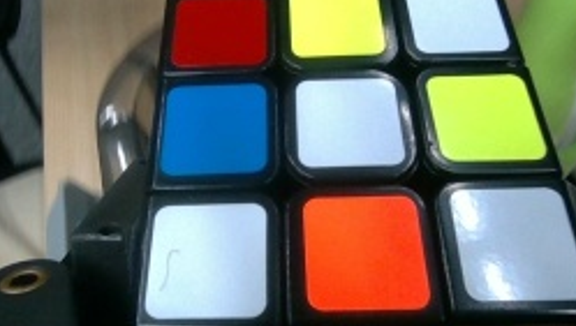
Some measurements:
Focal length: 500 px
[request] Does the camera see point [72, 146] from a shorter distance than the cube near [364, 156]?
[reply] No.
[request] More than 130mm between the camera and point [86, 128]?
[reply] Yes.
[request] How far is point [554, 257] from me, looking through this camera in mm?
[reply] Around 67mm.
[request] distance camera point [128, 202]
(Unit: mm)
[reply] Around 78mm.
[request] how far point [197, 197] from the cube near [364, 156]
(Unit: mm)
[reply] Around 25mm.
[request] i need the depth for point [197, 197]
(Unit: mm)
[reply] Around 73mm.
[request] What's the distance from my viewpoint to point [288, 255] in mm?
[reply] Around 68mm.
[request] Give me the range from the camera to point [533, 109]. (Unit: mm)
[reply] Around 78mm.
